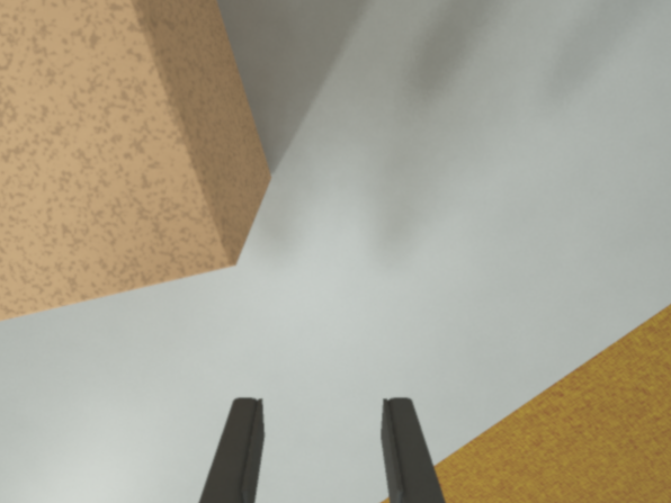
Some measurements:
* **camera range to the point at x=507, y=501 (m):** 1.408
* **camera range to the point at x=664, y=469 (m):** 1.364
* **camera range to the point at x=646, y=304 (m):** 0.166
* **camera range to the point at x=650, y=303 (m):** 0.166
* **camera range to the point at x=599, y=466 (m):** 1.356
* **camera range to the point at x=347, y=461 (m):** 0.194
